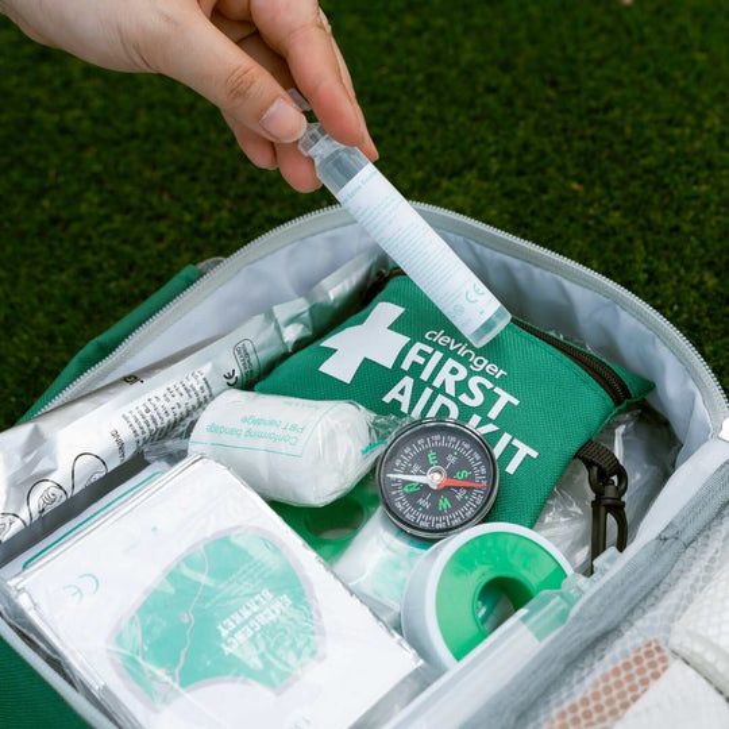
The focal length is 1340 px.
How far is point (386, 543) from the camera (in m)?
0.504
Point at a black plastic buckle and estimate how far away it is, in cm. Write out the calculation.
Position in the image: (605, 496)
Endpoints: (590, 571), (598, 443)
Apparent size = √((598 - 590)² + (571 - 443)²) = 128 px
Physical size ≈ 5.0 cm
Depth = focal length × physical size / apparent size = 1340 × 5.0 / 128 = 52.3 cm
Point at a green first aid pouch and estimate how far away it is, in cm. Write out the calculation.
Position in the image: (470, 386)
Endpoints: (300, 351), (605, 424)
Apparent size = √((605 - 300)² + (424 - 351)²) = 314 px
Physical size ≈ 12.6 cm
Depth = focal length × physical size / apparent size = 1340 × 12.6 / 314 = 53.8 cm
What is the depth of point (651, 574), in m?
0.456
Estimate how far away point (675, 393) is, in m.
0.536
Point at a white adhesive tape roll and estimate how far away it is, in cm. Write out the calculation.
Position in the image: (475, 587)
Endpoints: (405, 636), (544, 539)
Apparent size = √((544 - 405)² + (636 - 539)²) = 169 px
Physical size ≈ 6.0 cm
Depth = focal length × physical size / apparent size = 1340 × 6.0 / 169 = 47.6 cm
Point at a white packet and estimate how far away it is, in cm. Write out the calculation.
Position in the image: (292, 444)
Endpoints: (192, 434), (378, 452)
Apparent size = √((378 - 192)² + (452 - 434)²) = 187 px
Physical size ≈ 7.1 cm
Depth = focal length × physical size / apparent size = 1340 × 7.1 / 187 = 50.9 cm
